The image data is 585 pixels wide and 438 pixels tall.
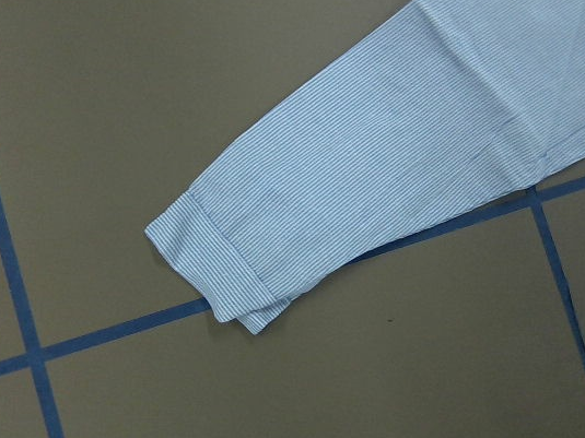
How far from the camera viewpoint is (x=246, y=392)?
0.377 metres

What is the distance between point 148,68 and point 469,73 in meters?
0.258

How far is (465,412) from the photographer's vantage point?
393mm

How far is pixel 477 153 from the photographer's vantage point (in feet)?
1.349

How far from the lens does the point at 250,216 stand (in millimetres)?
384

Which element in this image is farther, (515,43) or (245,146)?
(515,43)

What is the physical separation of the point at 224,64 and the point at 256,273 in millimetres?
165

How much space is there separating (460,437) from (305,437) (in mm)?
121

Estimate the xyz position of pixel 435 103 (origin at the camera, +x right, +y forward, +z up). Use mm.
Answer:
(116, 411, 94)

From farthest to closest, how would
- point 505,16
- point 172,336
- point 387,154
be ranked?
point 505,16
point 387,154
point 172,336

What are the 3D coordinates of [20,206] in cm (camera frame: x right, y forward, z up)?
(-19.8, 37.3, 0.9)

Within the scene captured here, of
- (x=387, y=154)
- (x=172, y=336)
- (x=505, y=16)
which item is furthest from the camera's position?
(x=505, y=16)

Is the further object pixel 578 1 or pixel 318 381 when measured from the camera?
pixel 578 1

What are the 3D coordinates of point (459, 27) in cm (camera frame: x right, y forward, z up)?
(13.9, 41.9, 15.9)

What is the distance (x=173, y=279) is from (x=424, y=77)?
25.6cm

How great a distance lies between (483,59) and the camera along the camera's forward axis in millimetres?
419

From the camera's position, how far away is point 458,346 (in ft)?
1.302

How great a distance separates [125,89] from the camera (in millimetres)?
389

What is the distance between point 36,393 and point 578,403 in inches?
16.23

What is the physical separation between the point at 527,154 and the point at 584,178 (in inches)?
2.16

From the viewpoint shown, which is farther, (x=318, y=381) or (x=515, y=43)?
(x=515, y=43)

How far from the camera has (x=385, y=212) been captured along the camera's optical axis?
0.395m

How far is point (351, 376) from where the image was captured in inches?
15.21
